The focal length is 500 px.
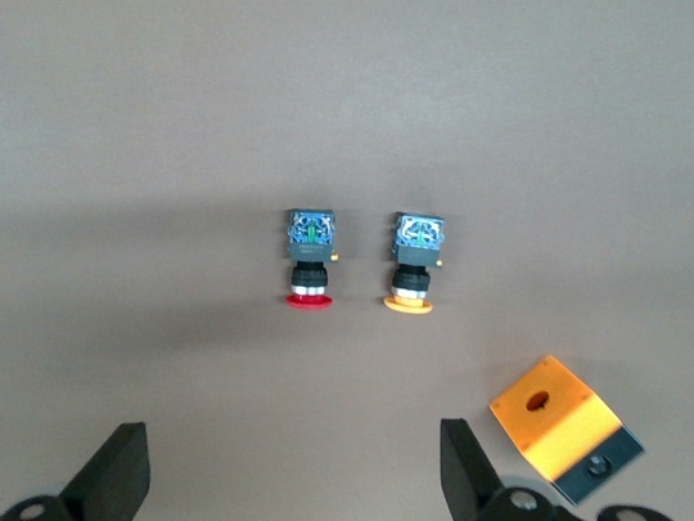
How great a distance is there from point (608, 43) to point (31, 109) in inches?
17.70

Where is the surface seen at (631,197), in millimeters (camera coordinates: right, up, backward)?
(234, 52, -415)

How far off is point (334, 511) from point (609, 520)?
1.351 ft

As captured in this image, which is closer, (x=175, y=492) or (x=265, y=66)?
(x=265, y=66)

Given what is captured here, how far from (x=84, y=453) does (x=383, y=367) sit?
0.908ft

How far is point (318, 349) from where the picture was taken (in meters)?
0.43

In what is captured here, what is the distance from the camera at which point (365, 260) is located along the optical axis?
0.41 m

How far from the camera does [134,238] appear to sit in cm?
39.6

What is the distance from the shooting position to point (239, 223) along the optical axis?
40.0 cm

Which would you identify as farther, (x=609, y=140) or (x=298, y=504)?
(x=298, y=504)

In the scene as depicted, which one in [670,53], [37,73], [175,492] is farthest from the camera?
[175,492]

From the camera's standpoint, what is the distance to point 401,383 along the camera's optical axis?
43.9cm

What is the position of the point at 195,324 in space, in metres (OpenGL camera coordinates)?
(-0.127, -0.054, -0.415)

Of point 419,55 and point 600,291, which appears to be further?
point 600,291

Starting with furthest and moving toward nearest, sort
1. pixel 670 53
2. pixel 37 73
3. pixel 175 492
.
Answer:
pixel 175 492 → pixel 670 53 → pixel 37 73

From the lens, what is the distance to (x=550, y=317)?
43.4 cm

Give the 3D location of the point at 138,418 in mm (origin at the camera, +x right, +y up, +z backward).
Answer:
(-183, -139, -431)

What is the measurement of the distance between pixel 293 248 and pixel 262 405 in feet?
0.49

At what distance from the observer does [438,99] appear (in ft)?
1.27

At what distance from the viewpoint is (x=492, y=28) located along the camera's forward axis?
1.240ft

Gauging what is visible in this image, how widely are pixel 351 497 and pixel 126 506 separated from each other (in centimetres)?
36.7

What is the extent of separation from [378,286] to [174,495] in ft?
0.88

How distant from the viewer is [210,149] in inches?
15.16
